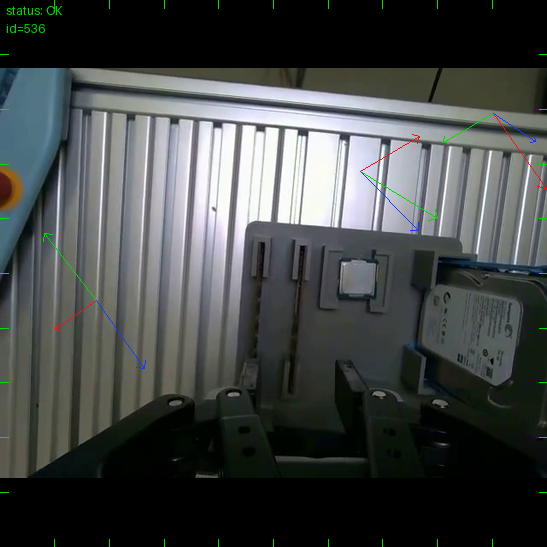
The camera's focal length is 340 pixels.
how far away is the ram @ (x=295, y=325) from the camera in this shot The camera sees the ram @ (x=295, y=325) at a depth of 31.9 centimetres.
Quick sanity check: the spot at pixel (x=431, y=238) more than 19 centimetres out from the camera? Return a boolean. True
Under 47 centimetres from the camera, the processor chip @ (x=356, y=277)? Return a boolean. True
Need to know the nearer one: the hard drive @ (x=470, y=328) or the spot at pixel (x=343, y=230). Comparing the hard drive @ (x=470, y=328) with the spot at pixel (x=343, y=230), the nearer to the camera is the hard drive @ (x=470, y=328).
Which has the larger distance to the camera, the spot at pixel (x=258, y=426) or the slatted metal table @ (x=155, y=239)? Of the spot at pixel (x=258, y=426) and the slatted metal table @ (x=155, y=239), the one farther from the camera is the slatted metal table @ (x=155, y=239).
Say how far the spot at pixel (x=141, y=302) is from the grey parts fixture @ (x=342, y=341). The direct distance between the spot at pixel (x=141, y=302) and the grey parts fixture @ (x=342, y=341) works out to 19.6 centimetres.
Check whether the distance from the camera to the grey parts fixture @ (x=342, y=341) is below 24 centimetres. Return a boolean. False
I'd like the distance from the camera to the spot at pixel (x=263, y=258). From the viewpoint of this photo, the spot at pixel (x=263, y=258) is 30.3 centimetres away.
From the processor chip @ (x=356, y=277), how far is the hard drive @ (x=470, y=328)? The processor chip @ (x=356, y=277) and the hard drive @ (x=470, y=328) sit about 10.0 centimetres from each other.
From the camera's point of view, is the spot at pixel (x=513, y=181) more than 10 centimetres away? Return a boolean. True
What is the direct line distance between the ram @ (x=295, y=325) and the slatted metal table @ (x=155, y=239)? The straight-line distance between the ram @ (x=295, y=325) and the slatted metal table @ (x=155, y=239) is 15.5 centimetres.
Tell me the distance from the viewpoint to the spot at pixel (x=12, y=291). In this image, the depth of the spot at pixel (x=12, y=291) is roughly 31.8 centimetres.
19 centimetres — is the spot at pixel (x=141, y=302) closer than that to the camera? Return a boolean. False
